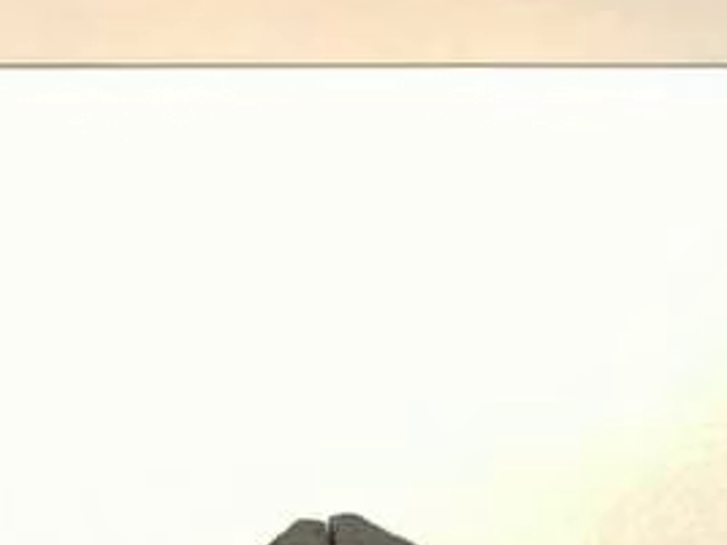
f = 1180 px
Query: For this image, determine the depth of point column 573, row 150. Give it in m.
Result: 0.535 m
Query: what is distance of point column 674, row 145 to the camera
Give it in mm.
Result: 547 mm
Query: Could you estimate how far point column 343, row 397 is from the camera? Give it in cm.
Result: 43.2 cm
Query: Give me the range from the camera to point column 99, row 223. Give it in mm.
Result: 465 mm
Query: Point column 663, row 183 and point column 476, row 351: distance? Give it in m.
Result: 0.134 m
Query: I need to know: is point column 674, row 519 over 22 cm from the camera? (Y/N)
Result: Y
